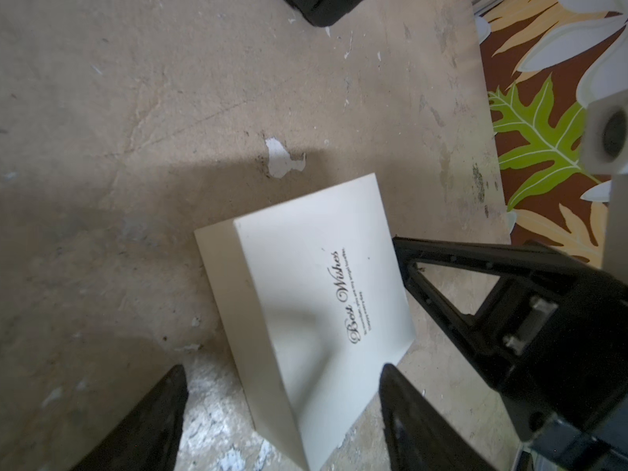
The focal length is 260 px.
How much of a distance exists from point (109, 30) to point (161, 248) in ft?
0.262

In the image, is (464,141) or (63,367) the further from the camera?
(464,141)

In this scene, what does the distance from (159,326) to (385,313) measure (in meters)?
0.103

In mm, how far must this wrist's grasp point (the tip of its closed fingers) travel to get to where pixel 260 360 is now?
12

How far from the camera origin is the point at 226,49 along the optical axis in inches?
5.00

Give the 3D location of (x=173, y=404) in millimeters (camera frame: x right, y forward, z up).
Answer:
(-44, 79, -50)

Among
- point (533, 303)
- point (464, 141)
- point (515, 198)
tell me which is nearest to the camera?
point (533, 303)

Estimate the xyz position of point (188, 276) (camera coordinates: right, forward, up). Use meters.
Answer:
(-0.052, 0.104, -0.016)

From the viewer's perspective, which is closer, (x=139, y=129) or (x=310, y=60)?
(x=139, y=129)

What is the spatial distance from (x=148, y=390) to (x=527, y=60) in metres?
0.763

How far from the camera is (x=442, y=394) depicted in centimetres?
26.3

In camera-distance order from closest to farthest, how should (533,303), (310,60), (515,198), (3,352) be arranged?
(3,352) → (533,303) → (310,60) → (515,198)

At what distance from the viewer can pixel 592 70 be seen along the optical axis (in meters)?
0.501

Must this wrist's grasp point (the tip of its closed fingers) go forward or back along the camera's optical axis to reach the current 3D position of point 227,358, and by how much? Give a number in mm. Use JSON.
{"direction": "forward", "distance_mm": 17}

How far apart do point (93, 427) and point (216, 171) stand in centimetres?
9.8

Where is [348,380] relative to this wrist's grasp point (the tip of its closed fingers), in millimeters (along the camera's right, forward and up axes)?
(24, 17, -7)

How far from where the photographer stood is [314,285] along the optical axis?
0.105 m

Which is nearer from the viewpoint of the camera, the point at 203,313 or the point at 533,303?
the point at 203,313

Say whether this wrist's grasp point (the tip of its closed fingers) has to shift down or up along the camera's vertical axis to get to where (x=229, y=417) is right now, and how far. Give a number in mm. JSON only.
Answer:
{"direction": "down", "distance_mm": 24}

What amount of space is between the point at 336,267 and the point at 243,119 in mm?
83

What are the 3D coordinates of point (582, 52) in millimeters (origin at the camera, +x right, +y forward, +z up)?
(465, 508, 301)

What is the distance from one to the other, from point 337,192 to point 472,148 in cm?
39.2

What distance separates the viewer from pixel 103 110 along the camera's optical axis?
0.287ft

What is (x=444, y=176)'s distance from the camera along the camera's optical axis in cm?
32.4

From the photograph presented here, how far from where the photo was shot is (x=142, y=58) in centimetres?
9.8

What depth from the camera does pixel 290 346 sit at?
0.094m
